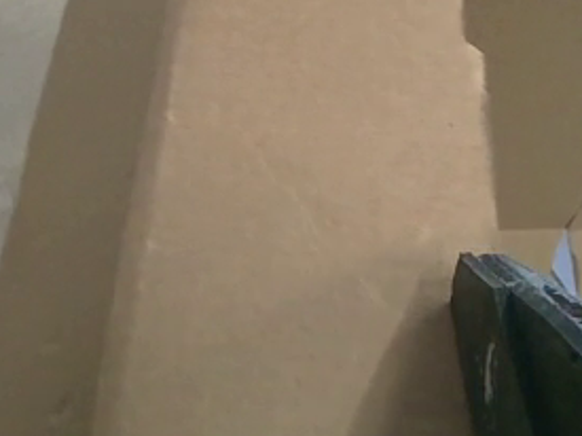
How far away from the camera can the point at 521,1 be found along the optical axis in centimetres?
32.9

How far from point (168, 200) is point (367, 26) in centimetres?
5.5

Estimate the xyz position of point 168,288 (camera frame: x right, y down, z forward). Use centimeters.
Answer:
(-2.0, 1.1, 15.2)

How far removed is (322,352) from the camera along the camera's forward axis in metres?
0.15

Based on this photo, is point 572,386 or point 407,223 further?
point 407,223

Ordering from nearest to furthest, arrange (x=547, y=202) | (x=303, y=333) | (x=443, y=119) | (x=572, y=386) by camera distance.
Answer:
(x=572, y=386)
(x=303, y=333)
(x=443, y=119)
(x=547, y=202)

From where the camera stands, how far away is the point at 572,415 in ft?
0.35

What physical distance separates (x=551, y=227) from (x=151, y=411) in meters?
0.38

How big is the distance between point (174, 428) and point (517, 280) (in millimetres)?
56

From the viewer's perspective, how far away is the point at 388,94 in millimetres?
173

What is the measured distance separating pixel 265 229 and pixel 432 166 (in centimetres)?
3.4

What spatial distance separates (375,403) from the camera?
0.15 metres

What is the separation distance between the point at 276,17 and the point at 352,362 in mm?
70

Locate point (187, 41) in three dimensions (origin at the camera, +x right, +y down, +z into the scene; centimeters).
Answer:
(-2.0, -3.4, 17.2)

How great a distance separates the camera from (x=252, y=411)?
145mm

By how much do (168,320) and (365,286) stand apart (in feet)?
0.11

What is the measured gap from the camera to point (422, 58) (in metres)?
0.18

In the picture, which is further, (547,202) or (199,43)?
(547,202)

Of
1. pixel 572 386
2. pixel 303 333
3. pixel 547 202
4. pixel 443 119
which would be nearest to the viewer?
pixel 572 386

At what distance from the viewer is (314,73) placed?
173 millimetres

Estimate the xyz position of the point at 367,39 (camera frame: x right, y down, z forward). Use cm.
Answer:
(1.5, -3.6, 17.8)

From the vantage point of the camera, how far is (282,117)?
168mm

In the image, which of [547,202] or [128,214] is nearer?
[128,214]
